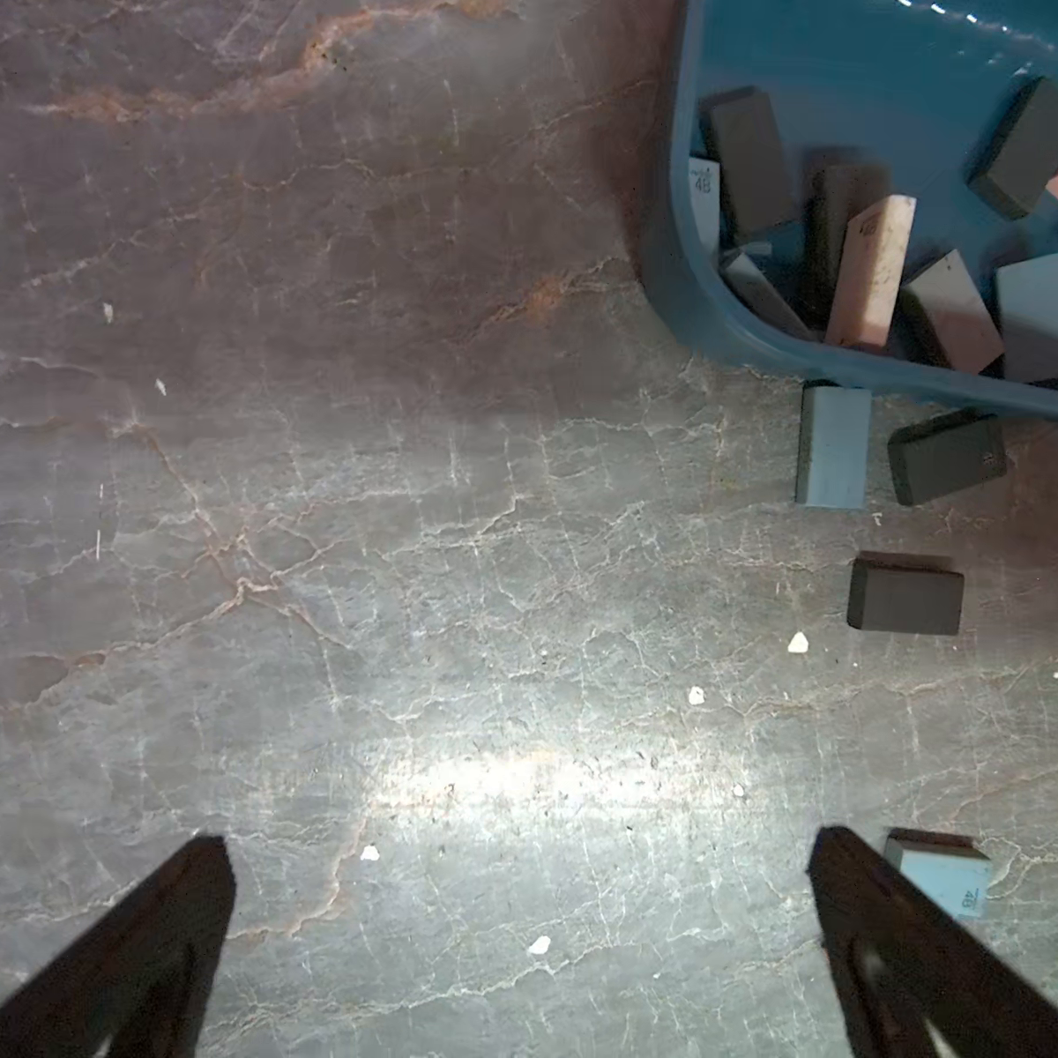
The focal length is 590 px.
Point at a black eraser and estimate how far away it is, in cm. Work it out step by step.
Pixel: (899, 597)
Edge pixels: (850, 592), (961, 606)
Apparent span = √((961 − 850)² + (606 − 592)²) = 112 px
Physical span ≈ 4.8 cm
Distance from the camera = focal length × physical span ÷ apparent span = 590 × 4.8 ÷ 112 = 25.3 cm
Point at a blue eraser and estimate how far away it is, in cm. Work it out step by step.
Pixel: (835, 409)
Edge pixels: (799, 443), (868, 448)
Apparent span = √((868 − 799)² + (448 − 443)²) = 69 px
Physical span ≈ 2.8 cm
Distance from the camera = focal length × physical span ÷ apparent span = 590 × 2.8 ÷ 69 = 23.9 cm
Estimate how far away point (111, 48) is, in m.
0.203
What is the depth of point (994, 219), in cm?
24.3
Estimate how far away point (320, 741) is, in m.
0.228
